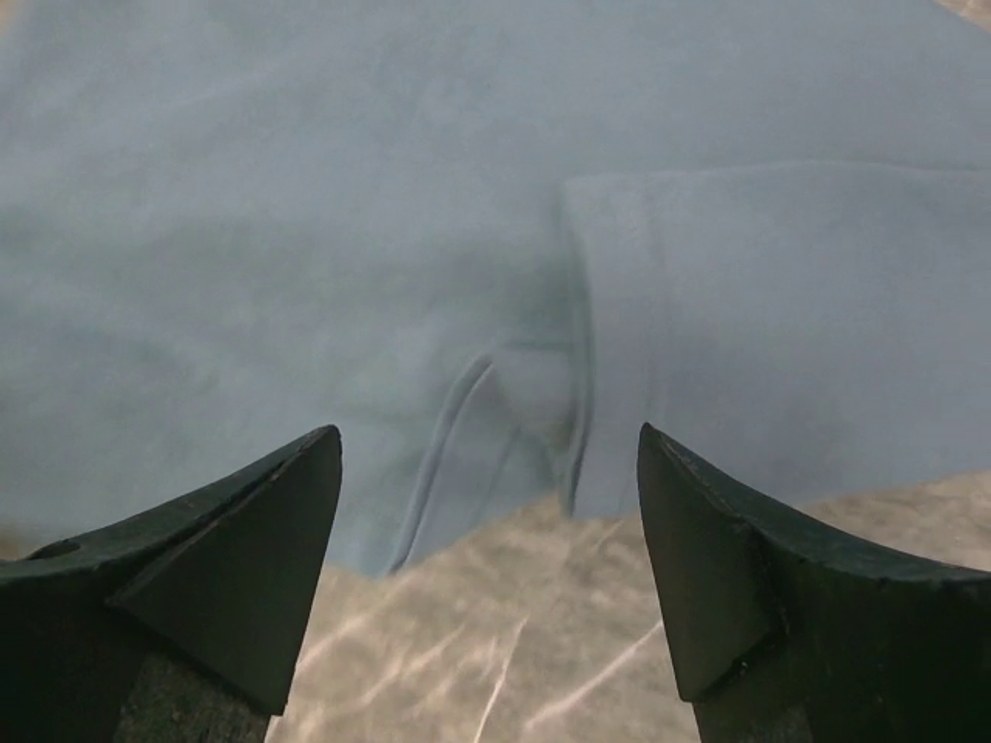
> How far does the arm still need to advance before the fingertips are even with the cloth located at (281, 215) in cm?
8.9
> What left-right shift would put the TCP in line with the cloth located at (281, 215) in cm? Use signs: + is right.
-7.2
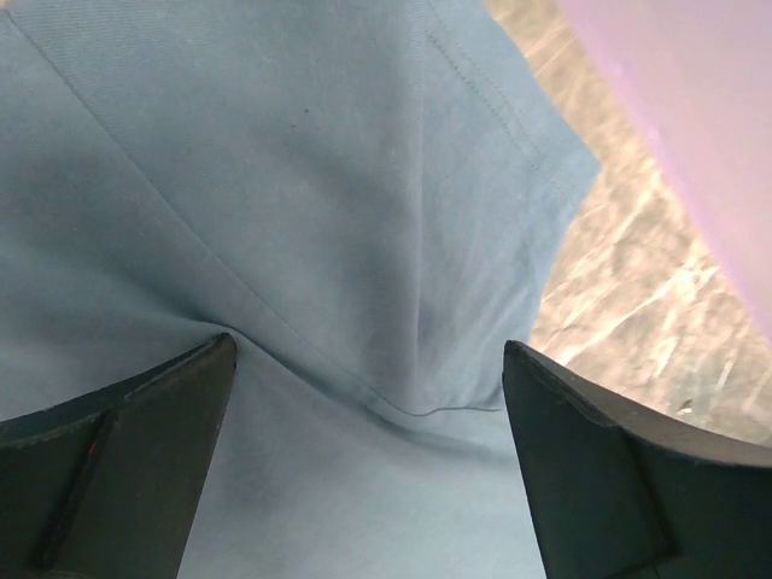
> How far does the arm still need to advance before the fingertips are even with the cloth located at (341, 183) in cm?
4.9
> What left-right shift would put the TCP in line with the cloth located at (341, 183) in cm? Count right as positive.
-0.9
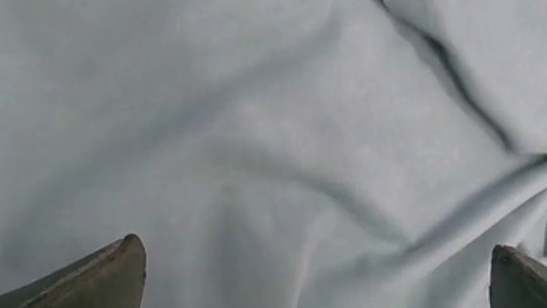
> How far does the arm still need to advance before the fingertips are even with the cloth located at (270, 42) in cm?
11.7
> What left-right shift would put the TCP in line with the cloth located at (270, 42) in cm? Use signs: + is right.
-2.3
